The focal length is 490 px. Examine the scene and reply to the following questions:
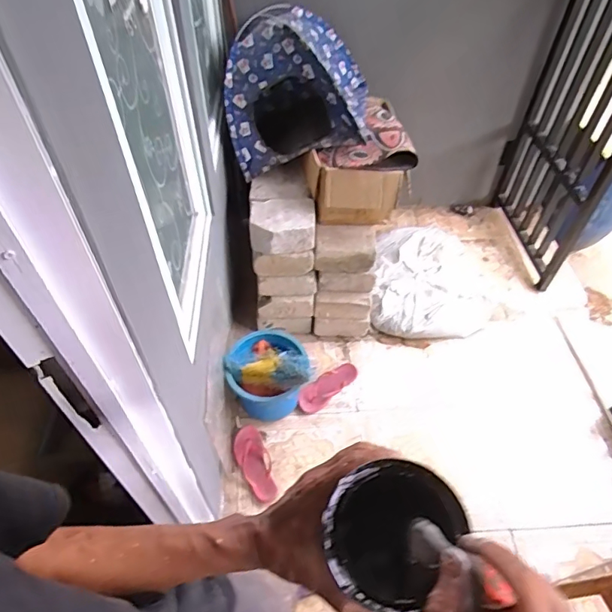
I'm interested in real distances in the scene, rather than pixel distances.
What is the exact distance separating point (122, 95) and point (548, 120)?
1.594 meters

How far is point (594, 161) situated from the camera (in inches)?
61.63

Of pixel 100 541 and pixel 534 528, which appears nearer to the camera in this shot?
pixel 100 541

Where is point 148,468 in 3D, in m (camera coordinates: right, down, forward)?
(-0.239, 0.247, 0.742)

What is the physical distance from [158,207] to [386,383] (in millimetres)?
1059

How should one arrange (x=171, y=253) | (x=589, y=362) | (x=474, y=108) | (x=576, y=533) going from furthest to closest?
(x=474, y=108) > (x=589, y=362) > (x=576, y=533) > (x=171, y=253)

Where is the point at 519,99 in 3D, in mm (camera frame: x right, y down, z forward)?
(810, -781, 1849)

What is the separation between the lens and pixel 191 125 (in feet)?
3.884

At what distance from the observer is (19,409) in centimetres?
152.2

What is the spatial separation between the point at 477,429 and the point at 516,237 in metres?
0.895

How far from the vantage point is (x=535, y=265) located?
1.935 meters

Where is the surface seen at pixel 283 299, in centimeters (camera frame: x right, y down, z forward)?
(-7.8, -2.2, 165.4)

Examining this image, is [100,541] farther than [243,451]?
No

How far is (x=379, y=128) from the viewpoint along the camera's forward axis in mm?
1540

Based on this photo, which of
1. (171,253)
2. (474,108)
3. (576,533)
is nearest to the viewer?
(171,253)

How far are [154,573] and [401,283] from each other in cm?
150.6

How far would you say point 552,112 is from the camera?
67.73 inches

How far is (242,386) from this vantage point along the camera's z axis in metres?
1.437

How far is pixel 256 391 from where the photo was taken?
1.411 metres

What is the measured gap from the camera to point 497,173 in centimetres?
207.8

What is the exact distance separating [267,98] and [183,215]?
849 mm

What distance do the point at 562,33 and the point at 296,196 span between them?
1027 millimetres
